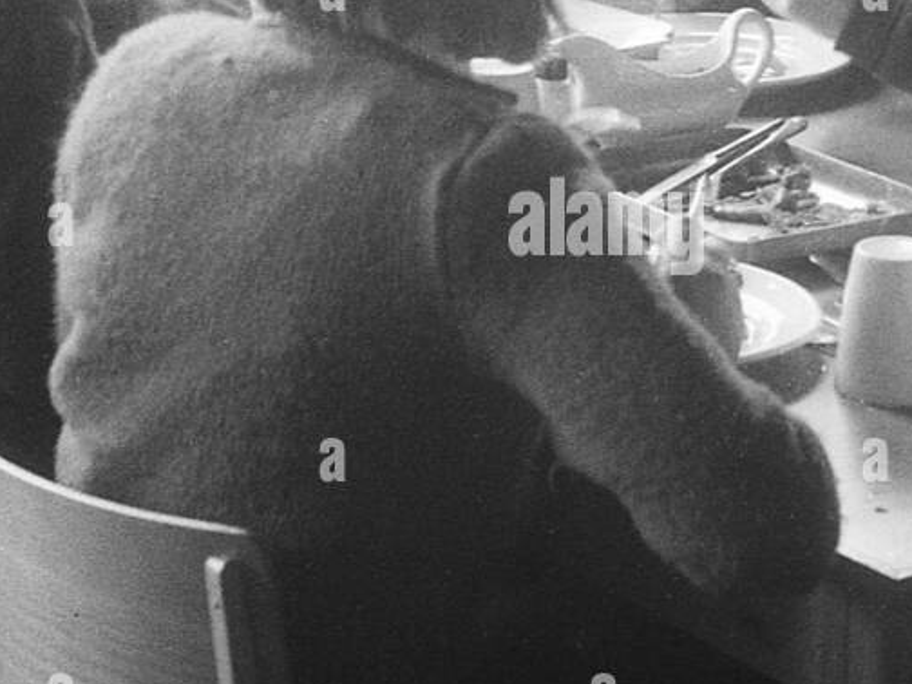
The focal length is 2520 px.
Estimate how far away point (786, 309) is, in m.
1.694
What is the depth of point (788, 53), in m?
2.338
